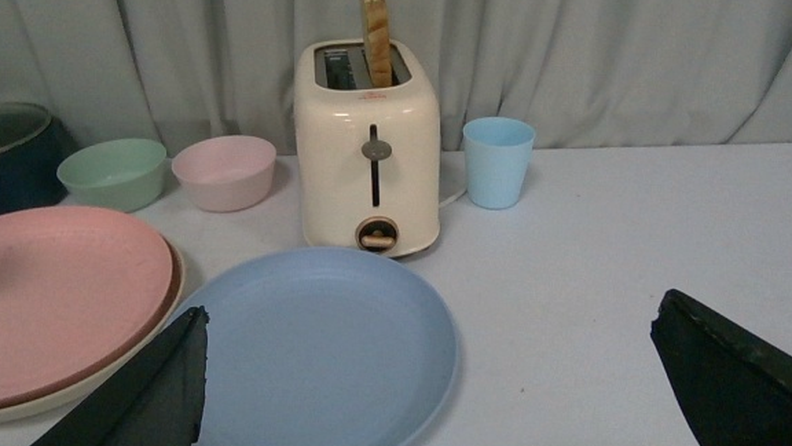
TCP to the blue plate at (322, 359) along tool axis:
22.5 cm
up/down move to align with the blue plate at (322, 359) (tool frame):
down by 25.9 cm
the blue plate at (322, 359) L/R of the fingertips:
left
